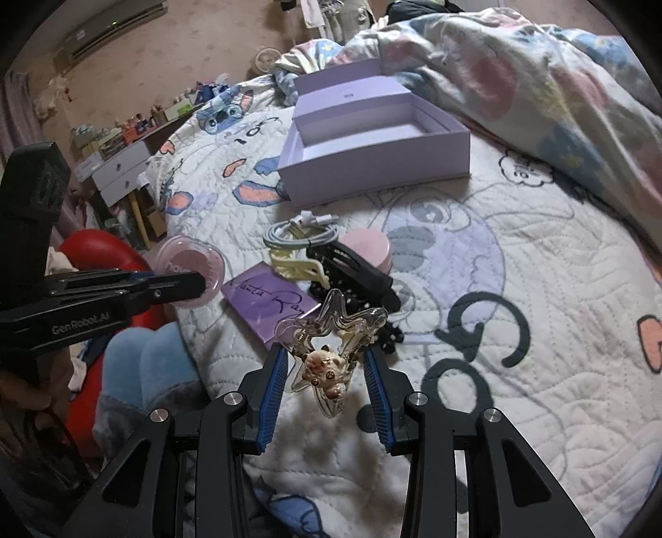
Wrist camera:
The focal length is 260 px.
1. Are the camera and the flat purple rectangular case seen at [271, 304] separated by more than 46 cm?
no
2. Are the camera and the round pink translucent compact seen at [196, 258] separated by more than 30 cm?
no
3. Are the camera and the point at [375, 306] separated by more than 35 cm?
no
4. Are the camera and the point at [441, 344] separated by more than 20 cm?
no
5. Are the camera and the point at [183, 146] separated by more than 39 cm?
yes
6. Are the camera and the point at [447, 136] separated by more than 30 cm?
no
